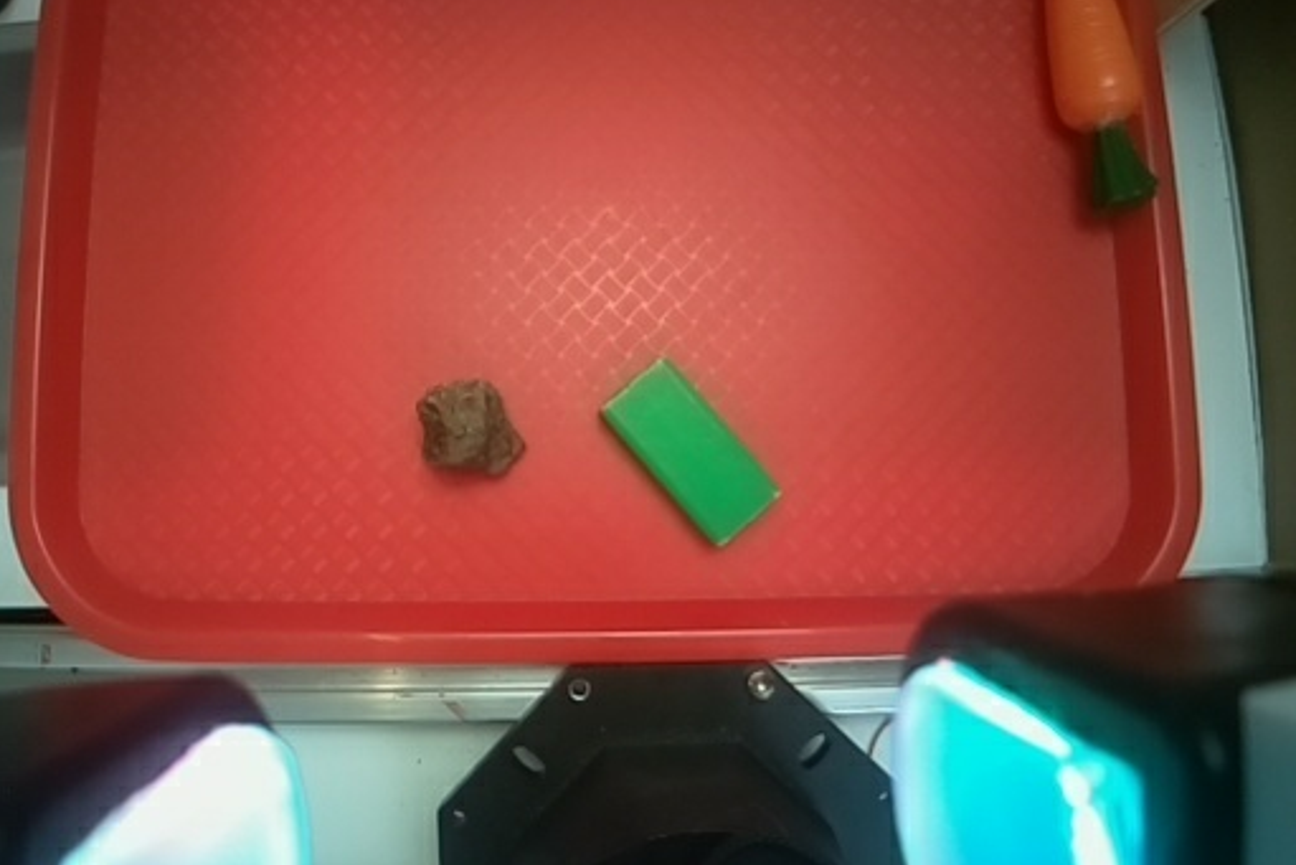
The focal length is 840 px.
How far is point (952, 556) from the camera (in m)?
0.31
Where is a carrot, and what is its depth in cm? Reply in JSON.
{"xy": [1089, 21], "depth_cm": 30.9}
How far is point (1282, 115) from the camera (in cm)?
30.2
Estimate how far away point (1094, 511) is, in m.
0.31
